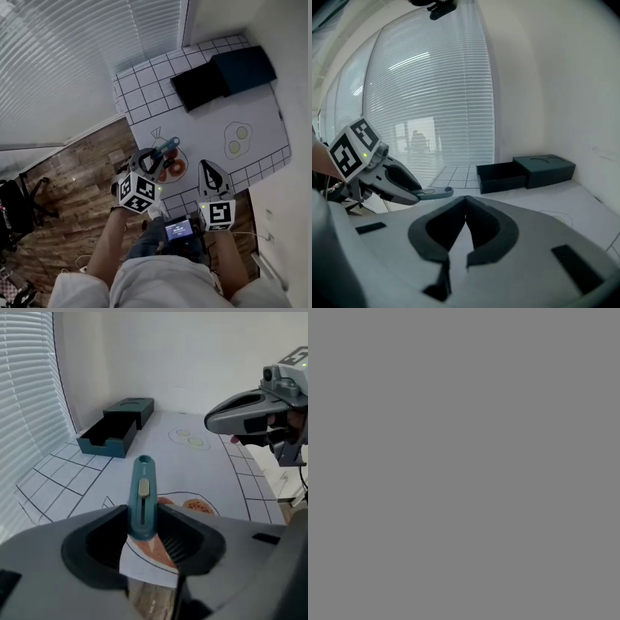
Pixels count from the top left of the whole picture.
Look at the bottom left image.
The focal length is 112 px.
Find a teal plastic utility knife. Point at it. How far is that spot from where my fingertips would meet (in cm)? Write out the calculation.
Where the fingertips would meet: pixel (146, 503), depth ≈ 11.0 cm
Teal plastic utility knife: pixel (143, 494), depth ≈ 10.6 cm
Forward = object depth − fingertip depth = 10.6 − 11.0 = -0.4 cm
Right of the fingertips ≈ -0.3 cm
Down from the fingertips ≈ -1.2 cm
Total distance = √(forward² + right² + down²) = √((-0.4)² + (-0.3)² + (-1.2)²) = 1.3 cm
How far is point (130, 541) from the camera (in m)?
0.131
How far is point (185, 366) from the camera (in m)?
0.404
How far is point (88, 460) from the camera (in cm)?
27.0
